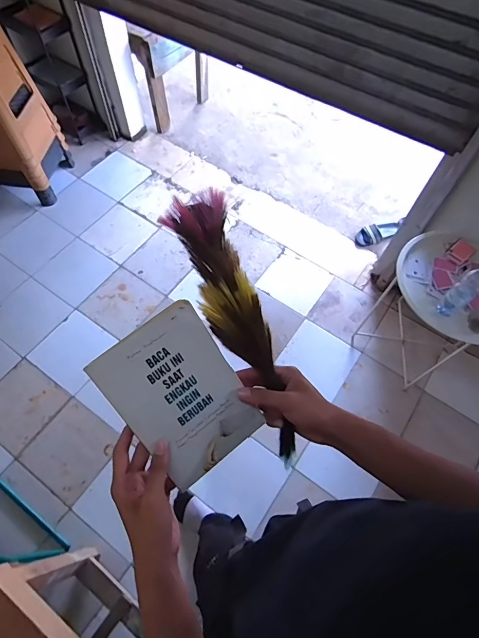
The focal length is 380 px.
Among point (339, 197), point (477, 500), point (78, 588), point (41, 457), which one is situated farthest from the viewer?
point (339, 197)

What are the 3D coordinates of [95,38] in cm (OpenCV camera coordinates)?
(-65.8, -128.3, 173.2)

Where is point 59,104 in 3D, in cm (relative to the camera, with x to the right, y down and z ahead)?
(-95.6, -114.2, 201.9)

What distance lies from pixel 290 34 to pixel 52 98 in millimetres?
1396

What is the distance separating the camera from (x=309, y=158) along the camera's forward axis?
2.188 meters

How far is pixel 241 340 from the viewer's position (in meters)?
0.486

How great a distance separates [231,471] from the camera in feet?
6.289

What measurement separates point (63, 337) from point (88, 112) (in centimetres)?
130.2

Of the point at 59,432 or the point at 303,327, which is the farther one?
the point at 303,327

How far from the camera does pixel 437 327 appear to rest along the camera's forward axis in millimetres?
1217

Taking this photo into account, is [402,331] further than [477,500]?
Yes

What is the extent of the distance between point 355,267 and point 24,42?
1.928 metres

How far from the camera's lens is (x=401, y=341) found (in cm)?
165.6

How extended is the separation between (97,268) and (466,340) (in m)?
1.557

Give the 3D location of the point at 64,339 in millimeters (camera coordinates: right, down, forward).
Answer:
(-766, 91, 1661)

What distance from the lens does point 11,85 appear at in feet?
5.213

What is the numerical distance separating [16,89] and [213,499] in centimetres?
207.6

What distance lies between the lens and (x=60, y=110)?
2040mm

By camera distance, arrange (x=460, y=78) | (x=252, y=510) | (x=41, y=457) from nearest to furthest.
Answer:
(x=460, y=78), (x=41, y=457), (x=252, y=510)

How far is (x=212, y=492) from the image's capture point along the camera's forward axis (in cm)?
191.7

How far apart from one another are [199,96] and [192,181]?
2.345ft

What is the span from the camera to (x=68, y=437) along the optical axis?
1.484m

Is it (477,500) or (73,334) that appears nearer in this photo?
(477,500)
